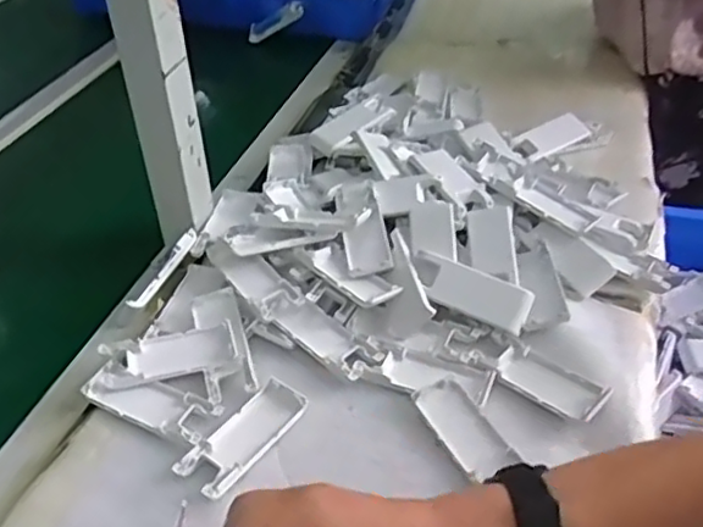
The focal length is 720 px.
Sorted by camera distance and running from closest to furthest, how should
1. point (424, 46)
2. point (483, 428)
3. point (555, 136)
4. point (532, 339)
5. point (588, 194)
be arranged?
point (483, 428) → point (532, 339) → point (588, 194) → point (555, 136) → point (424, 46)

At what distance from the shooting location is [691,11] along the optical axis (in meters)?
0.84

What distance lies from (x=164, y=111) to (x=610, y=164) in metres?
0.48

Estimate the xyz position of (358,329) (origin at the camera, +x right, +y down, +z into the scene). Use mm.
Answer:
(5, 56, 607)

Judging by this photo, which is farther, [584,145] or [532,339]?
[584,145]

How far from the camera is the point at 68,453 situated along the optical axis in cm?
51.0

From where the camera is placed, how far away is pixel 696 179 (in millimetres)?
976

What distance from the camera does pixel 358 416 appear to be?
0.54 m

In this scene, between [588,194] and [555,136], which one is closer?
[588,194]

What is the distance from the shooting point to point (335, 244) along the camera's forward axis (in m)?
0.65

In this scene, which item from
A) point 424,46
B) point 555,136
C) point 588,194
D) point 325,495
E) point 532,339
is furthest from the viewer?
point 424,46

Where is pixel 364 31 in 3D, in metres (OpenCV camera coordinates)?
(0.018, -0.326, 1.011)

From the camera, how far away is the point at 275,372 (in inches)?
22.25

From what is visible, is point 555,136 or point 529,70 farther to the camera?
point 529,70

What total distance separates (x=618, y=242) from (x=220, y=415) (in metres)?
0.39

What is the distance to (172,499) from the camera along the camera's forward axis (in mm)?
479

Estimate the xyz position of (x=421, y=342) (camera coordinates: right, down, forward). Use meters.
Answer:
(0.057, 0.064, 0.588)

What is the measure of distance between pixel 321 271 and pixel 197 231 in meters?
0.13

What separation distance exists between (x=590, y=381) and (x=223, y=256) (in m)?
0.32

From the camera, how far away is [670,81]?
90.2 cm

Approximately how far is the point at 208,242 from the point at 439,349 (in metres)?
0.23

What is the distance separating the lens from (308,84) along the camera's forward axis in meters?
0.99
